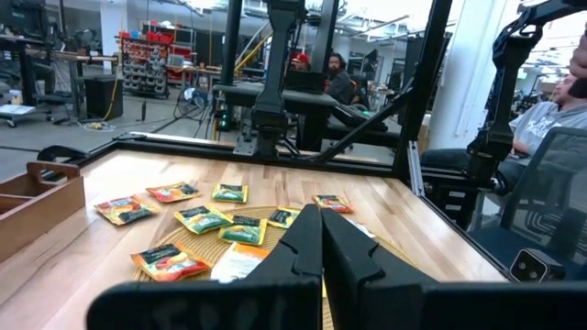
What would the camera-frame (x right, y down, z forward) coordinates of the green tea sachet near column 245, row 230 be, in inches, if you shifted the origin to the gripper's fingertips?

(-3.4, 2.9, 13.1)

